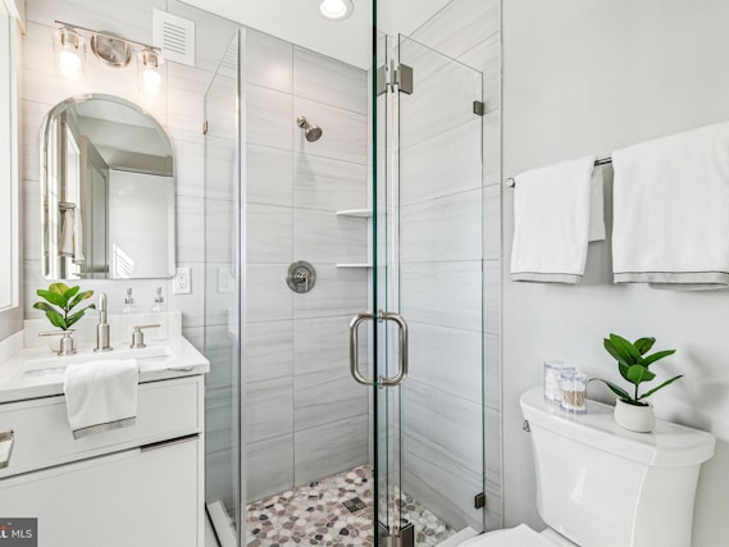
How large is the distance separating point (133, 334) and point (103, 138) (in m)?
0.88

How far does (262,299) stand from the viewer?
133 centimetres

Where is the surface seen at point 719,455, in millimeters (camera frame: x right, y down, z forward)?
(898, 461, 961)

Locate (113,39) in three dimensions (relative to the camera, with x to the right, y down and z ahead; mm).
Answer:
(-1101, -1027, 1617)

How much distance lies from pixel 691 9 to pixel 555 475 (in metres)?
1.35

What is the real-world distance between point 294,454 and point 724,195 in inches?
60.7

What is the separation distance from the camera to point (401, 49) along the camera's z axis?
1.08 meters

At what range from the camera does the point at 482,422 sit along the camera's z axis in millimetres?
1528

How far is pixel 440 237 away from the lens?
1.35m

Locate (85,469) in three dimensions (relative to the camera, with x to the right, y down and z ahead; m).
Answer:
(-0.85, 0.59, 1.12)

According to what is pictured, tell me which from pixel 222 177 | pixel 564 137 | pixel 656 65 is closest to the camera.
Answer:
pixel 656 65

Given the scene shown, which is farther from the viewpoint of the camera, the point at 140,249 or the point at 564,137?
the point at 140,249

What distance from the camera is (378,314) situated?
957mm

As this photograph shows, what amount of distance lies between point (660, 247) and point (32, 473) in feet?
5.99

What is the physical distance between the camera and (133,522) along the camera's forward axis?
46.6 inches

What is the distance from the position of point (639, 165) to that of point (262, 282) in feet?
3.92

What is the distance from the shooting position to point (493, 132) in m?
1.50

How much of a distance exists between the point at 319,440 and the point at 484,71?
163cm

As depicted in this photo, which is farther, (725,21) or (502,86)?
(502,86)

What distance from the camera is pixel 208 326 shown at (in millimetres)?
1757

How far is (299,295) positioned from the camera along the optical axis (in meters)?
1.36

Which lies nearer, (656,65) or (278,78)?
(656,65)

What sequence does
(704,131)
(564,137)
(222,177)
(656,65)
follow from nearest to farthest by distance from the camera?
1. (704,131)
2. (656,65)
3. (564,137)
4. (222,177)
